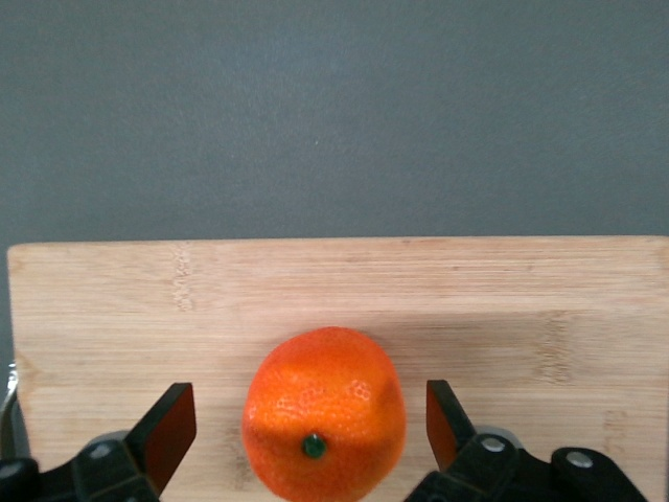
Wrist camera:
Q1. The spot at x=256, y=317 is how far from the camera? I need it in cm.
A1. Roughly 20.2 centimetres from the viewpoint.

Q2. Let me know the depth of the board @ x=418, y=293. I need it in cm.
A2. Depth: 19.7 centimetres.

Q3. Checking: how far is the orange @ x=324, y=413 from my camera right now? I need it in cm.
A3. Somewhere near 14.5 centimetres.

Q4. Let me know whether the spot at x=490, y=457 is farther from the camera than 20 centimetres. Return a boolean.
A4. False

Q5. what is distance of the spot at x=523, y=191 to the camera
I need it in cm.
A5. Its depth is about 20.5 centimetres.

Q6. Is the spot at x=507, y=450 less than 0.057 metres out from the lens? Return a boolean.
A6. False

